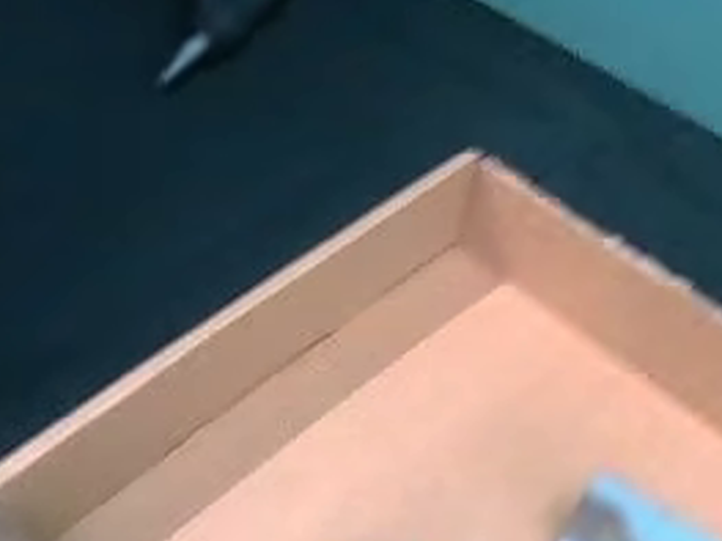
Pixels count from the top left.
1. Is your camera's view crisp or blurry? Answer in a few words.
Somewhat blurry and soft.
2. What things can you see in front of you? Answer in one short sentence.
I can see part of an open tan box on a dark surface, a dark object with a pale pointed tip, a partly visible blue and grey item, and a teal area in the corner.
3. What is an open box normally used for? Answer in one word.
Storage
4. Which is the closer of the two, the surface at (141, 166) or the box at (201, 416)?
The box at (201, 416)
